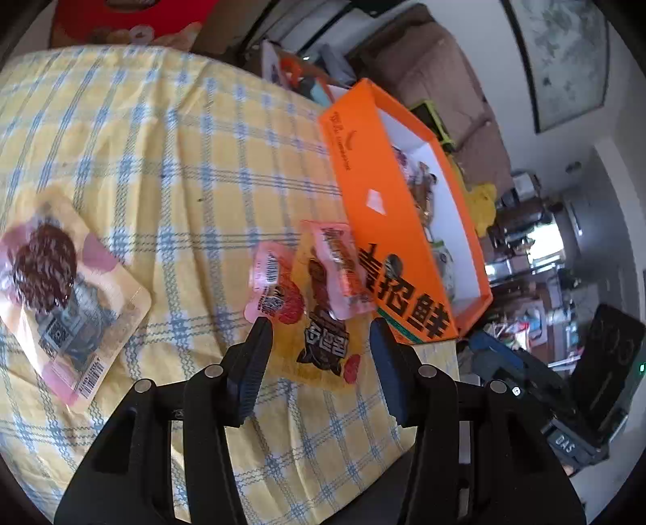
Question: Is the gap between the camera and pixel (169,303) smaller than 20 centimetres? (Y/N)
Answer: Y

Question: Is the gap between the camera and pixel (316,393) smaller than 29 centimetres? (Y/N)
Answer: Y

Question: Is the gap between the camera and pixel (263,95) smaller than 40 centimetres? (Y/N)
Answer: Y

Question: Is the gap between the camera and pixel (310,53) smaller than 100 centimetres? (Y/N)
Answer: Y

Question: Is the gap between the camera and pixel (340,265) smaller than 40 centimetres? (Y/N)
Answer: Y

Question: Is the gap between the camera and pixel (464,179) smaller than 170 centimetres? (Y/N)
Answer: Y

